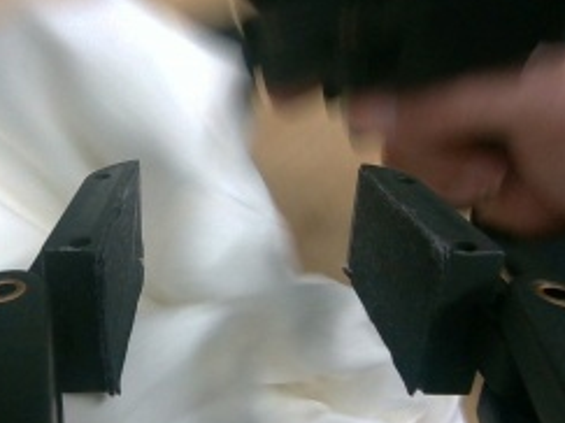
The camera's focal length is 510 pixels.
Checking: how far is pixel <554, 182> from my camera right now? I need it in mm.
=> Around 191 millimetres.
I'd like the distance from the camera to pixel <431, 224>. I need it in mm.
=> Around 84 millimetres.
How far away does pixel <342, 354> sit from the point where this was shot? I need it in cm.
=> Around 23.2 centimetres.
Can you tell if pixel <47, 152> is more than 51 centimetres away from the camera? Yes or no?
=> No.
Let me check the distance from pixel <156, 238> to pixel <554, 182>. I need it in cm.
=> Around 16.3 centimetres.
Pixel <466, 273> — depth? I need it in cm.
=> Around 7.9 centimetres.
